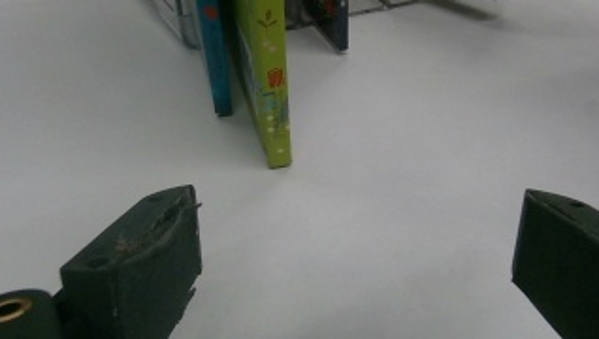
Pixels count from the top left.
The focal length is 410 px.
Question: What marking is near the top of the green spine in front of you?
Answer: There is a small dark leafy sprig printed on it.

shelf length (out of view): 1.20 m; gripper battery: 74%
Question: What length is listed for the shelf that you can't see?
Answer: 1.20 m

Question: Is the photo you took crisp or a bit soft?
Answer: It is a bit soft and grainy, with fine details blurred.

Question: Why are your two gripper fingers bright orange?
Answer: They aren't orange; both gripper fingers are a dark, nearly black colour.

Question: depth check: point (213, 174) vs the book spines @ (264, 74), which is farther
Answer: point (213, 174)

